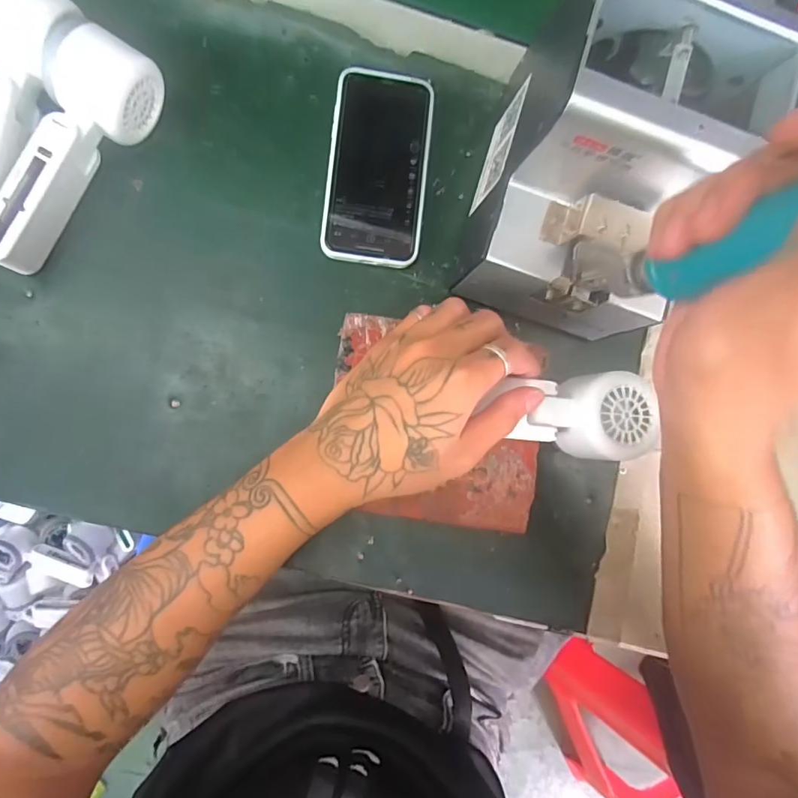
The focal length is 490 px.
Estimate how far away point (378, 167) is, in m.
0.366
